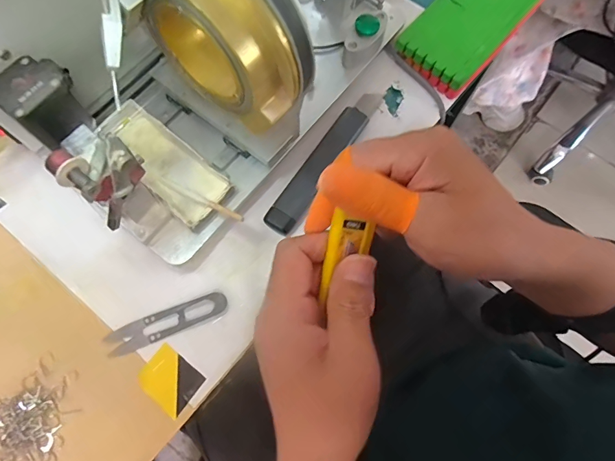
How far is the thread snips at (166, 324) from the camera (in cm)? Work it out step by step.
Opposite edges: (109, 352), (227, 302)
Actual span ≈ 10.6 cm
Span in the image = √((227 - 109)² + (352 - 302)²) = 128 px
Focal length ≈ 410 px
Depth = focal length · actual span / span in the image = 410 · 10.6 / 128 = 34.0 cm
